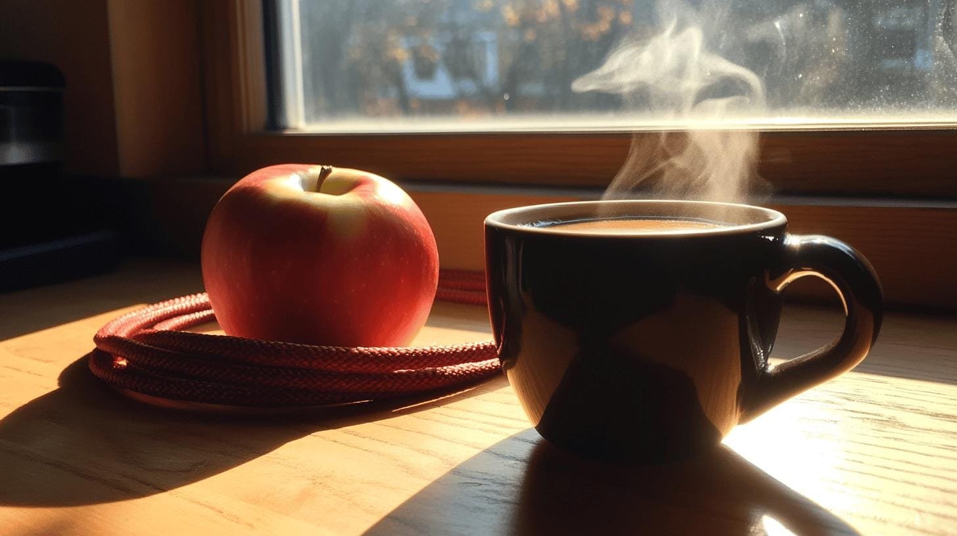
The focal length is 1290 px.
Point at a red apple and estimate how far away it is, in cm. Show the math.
Position in the image: (319, 257)
Edge pixels: (204, 244), (438, 273)
Apparent span = √((438 − 204)² + (273 − 244)²) = 236 px
Actual span ≈ 9.3 cm
Distance = focal length × actual span ÷ apparent span = 1290 × 9.3 ÷ 236 = 50.8 cm
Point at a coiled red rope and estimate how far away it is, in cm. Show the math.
Position in the image: (276, 364)
Edge pixels: (89, 359), (497, 359)
Apparent span = 497 − 89 = 408 px
Actual span ≈ 14.7 cm
Distance = focal length × actual span ÷ apparent span = 1290 × 14.7 ÷ 408 = 46.5 cm
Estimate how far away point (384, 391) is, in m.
0.463
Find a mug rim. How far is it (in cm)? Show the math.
Position in the image: (556, 230)
Edge pixels: (487, 219), (786, 219)
Apparent span = 786 − 487 = 299 px
Actual span ≈ 8.9 cm
Distance = focal length × actual span ÷ apparent span = 1290 × 8.9 ÷ 299 = 38.4 cm
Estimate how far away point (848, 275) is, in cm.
37.1
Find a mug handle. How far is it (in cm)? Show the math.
Position in the image: (854, 326)
Edge pixels: (747, 420), (849, 246)
Apparent span = √((849 − 747)² + (420 − 246)²) = 202 px
Actual span ≈ 5.9 cm
Distance = focal length × actual span ÷ apparent span = 1290 × 5.9 ÷ 202 = 37.7 cm
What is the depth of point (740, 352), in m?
0.376
